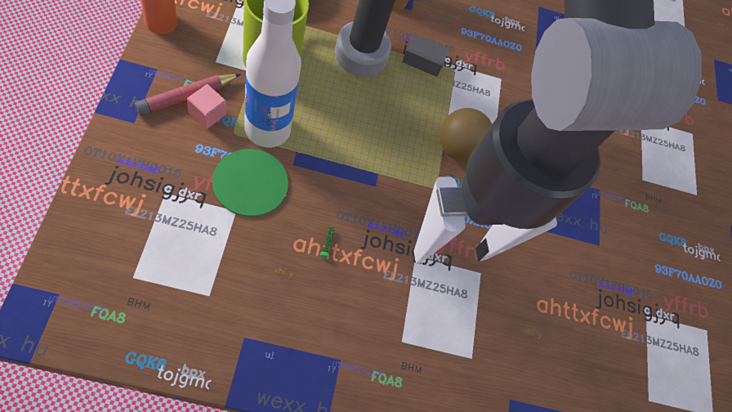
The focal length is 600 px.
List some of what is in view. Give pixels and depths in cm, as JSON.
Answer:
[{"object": "bolt", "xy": [328, 244], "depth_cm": 72.9}, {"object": "marker", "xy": [180, 94], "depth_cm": 76.4}, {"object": "cube", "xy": [207, 106], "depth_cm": 74.5}, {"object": "ball", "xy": [463, 132], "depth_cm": 76.6}]

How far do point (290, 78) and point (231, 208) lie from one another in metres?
0.178

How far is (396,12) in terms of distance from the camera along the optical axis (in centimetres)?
91.6

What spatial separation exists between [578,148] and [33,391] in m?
1.380

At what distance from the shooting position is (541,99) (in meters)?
0.335

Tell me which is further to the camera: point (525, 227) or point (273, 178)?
point (273, 178)

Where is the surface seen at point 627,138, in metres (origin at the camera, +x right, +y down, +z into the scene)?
(0.391, -0.101, 0.902)

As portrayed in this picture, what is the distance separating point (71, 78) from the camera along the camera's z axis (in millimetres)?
1671

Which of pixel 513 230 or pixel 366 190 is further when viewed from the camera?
pixel 366 190

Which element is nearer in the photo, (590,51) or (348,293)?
(590,51)

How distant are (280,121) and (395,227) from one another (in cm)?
19.4

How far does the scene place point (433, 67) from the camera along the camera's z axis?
864 millimetres

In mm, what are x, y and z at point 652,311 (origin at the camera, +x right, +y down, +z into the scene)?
(374, 137, 787)

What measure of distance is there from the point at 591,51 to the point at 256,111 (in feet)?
1.582

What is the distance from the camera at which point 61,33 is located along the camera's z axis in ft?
5.658

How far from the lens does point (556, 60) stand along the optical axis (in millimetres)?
318

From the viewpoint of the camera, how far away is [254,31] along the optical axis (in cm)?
73.9

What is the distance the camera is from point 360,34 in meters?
0.798
